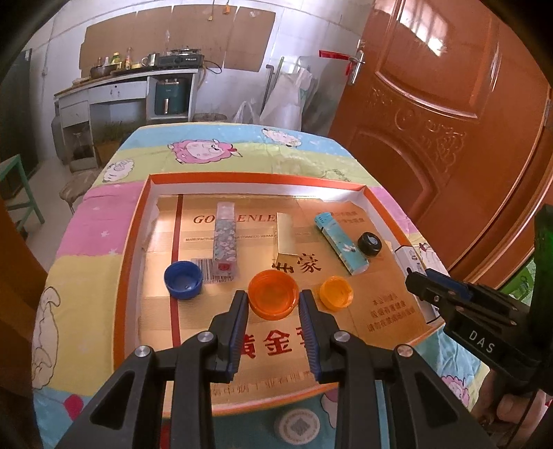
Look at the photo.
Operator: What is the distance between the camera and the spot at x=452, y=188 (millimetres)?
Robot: 419 mm
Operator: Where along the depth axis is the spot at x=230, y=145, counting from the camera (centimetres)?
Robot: 36.5 cm
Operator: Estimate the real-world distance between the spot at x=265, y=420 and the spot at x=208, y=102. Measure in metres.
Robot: 2.007 m
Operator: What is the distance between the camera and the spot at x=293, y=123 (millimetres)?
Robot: 1227 mm
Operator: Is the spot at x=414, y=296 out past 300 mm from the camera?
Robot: no
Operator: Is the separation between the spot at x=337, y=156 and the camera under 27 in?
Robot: yes
